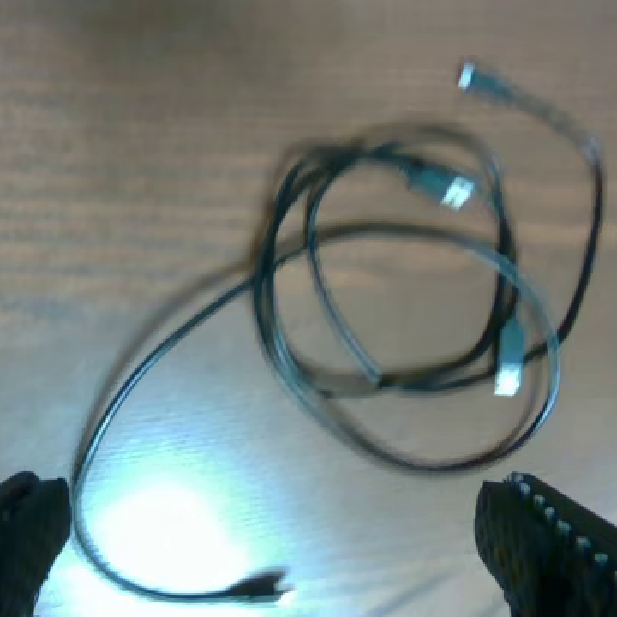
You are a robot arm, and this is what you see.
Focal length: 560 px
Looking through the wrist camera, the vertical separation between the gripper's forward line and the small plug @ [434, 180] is 0.1 cm up.
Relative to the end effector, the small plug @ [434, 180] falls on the right.
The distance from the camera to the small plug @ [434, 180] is 30.5 cm.
